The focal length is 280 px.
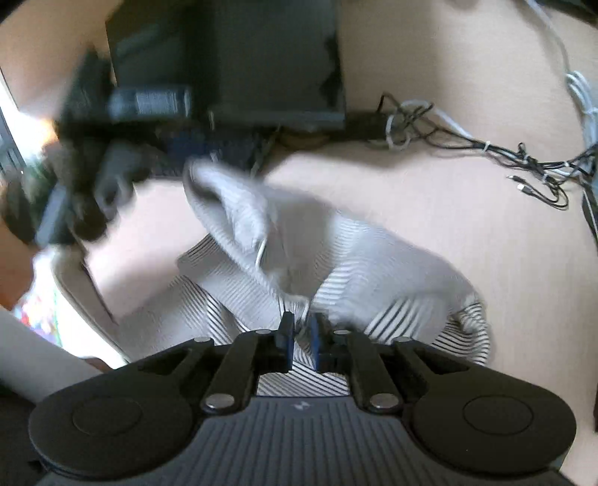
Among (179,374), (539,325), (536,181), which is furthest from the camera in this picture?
(536,181)

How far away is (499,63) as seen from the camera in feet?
0.813

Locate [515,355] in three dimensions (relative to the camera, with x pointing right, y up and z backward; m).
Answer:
(0.214, -0.106, -0.208)

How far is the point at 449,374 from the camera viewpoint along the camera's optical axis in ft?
0.199

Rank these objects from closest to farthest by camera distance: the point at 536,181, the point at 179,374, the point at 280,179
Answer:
the point at 179,374 → the point at 536,181 → the point at 280,179

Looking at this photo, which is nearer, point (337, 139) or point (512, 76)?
point (512, 76)

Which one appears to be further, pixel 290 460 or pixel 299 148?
pixel 299 148

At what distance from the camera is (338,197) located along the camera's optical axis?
405 mm

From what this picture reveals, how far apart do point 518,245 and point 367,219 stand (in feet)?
0.691

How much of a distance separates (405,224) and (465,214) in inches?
3.56

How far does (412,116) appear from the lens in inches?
16.22

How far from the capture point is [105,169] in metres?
0.169

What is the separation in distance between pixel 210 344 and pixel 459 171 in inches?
17.15

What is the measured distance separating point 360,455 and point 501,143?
1.533 ft

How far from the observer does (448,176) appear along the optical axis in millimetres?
382

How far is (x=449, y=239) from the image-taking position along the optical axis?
0.313 metres

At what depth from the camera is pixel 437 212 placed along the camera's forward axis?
0.345 m

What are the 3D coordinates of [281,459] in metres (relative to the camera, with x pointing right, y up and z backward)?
(-0.004, -0.037, -0.039)

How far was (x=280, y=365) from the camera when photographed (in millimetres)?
92

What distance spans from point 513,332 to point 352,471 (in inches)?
11.24

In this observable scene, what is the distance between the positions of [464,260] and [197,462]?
1.083 feet

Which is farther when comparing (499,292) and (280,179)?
(280,179)

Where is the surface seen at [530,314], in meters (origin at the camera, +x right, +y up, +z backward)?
(0.249, -0.070, -0.226)
